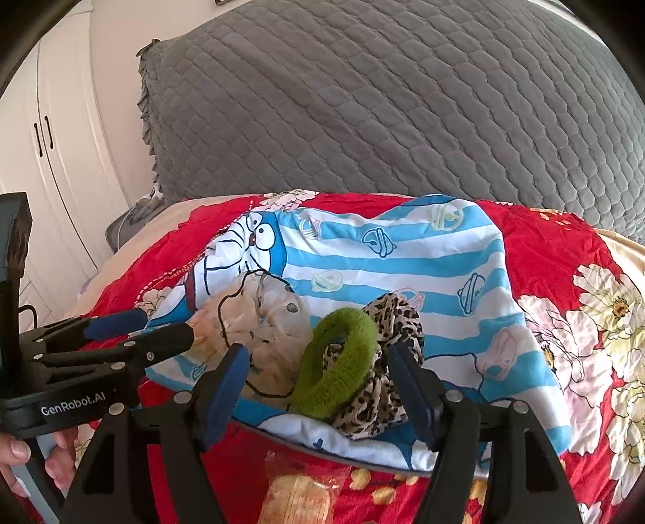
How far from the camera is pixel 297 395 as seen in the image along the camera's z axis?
5.54 inches

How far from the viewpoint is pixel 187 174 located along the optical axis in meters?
0.565

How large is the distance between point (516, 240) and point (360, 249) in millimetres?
204

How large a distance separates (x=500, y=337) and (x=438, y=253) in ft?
0.385

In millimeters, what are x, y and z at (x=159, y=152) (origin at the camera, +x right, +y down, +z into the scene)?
(-502, -398, 561)

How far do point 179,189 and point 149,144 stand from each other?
0.778 feet

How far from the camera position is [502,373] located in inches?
4.15

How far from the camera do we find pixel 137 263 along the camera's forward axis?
0.337 m

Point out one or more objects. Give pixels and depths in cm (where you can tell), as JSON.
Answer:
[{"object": "cream scrunchie", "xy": [258, 319], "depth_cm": 18.0}, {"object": "blue-and-white striped Doraemon cloth", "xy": [403, 261], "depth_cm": 24.3}, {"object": "green hair ring", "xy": [335, 359]}, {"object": "leopard-print scrunchie", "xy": [382, 386], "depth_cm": 13.0}, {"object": "grey quilted pillow", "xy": [382, 100], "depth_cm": 35.6}]

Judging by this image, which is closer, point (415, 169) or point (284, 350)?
point (284, 350)

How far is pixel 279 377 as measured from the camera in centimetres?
15.8

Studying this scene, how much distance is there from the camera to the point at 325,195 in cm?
42.6

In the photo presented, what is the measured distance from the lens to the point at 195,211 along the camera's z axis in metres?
0.479

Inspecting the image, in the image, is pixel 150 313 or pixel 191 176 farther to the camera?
pixel 191 176

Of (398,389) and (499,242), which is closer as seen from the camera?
(398,389)

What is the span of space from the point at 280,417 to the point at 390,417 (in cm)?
6.2

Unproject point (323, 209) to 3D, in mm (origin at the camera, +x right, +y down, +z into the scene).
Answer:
(2, -113, 379)

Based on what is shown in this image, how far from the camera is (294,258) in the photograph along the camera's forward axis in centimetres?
29.3
